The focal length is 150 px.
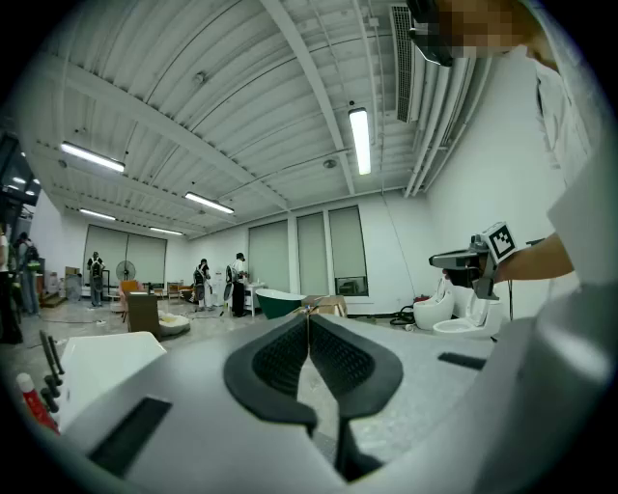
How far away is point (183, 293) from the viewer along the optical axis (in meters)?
4.524

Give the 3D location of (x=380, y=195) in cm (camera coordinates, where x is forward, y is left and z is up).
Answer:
(316.5, -176.0, 118.2)

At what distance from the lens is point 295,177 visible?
2.804 metres

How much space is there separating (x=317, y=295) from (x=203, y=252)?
5.084m

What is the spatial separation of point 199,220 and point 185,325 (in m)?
3.476

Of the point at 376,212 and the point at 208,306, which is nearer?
the point at 376,212

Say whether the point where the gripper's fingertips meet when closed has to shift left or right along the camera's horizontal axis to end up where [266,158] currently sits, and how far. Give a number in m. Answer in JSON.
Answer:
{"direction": "left", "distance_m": 0.678}

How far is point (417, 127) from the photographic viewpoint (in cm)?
144.0

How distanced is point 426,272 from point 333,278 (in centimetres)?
205.5

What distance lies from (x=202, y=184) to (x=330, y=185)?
2787mm

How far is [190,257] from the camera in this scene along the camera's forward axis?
5.626 metres

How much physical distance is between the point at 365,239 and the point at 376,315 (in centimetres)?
171.0

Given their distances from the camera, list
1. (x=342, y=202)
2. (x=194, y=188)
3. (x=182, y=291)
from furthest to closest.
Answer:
(x=182, y=291), (x=342, y=202), (x=194, y=188)

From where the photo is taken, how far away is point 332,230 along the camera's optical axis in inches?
142.02

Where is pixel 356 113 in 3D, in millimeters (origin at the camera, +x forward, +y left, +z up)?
(1145, -507, 1346)

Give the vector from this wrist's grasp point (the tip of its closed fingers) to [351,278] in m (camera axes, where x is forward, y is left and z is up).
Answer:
(3.147, -1.009, -0.729)

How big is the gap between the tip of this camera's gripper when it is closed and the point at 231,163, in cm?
271.4

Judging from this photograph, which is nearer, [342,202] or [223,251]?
[342,202]

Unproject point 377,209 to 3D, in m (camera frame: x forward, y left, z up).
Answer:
(3.156, -1.628, 0.815)

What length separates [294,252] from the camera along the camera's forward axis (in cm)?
377.4

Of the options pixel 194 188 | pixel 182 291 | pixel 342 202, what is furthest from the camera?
pixel 182 291

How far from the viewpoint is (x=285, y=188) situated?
3.198 meters

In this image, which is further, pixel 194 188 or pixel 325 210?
pixel 325 210

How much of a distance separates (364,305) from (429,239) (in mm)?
2011

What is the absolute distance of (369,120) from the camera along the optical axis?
149.6cm

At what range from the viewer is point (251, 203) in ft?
12.025

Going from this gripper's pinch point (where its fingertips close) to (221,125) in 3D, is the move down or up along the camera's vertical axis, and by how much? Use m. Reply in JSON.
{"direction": "up", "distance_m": 1.591}
